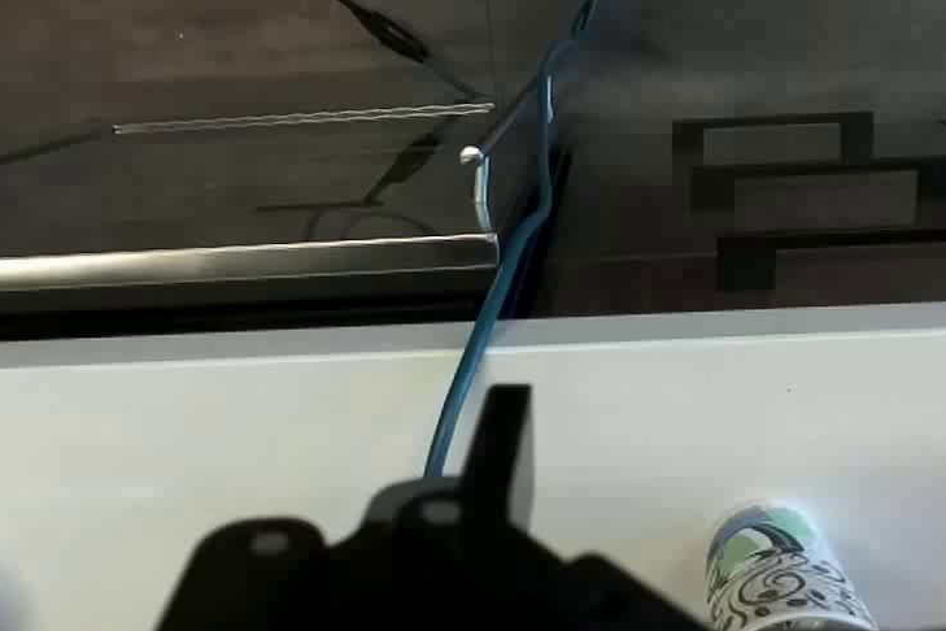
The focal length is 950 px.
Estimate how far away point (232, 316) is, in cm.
51.3
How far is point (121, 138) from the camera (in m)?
1.118
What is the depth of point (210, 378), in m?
0.469
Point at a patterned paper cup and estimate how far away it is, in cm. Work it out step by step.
Position in the image: (781, 581)
Edges: (705, 575), (840, 564)
Apparent span = sqrt((840 - 705)^2 + (575 - 564)^2) = 135 px
Real span: about 6.1 cm
Depth = focal length * real span / apparent span = 950 * 6.1 / 135 = 42.9 cm
